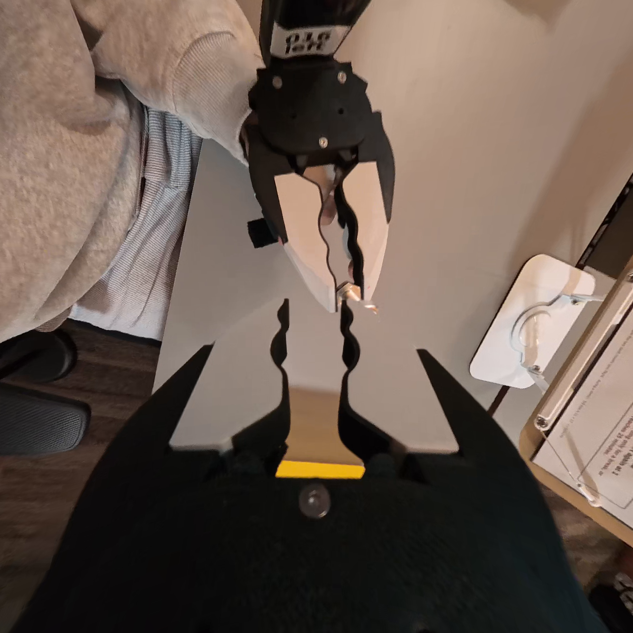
[request] What's the camera's distance to the spot at column 581, row 84 (m)? Leave out the unit.
[reply] 0.340
[request] Is the spot at column 365, row 592 nearer than 0.08m to the camera or not? Return a boolean.
[reply] True
[request] How far off is the spot at column 92, row 3 from the spot at column 482, row 272 (m)? Leave out the unit.
[reply] 0.502
[request] I need to know which of the spot at column 482, row 272 and the spot at column 116, row 5 is farther from the camera.
[reply] spot at column 482, row 272
[request] Say the depth of the spot at column 52, row 391. (Unit: m) Leave out the unit.
[reply] 1.048
[request] Give me the range from the camera to the spot at column 92, row 3. (Unit: m) Leave out the unit.
[reply] 0.203
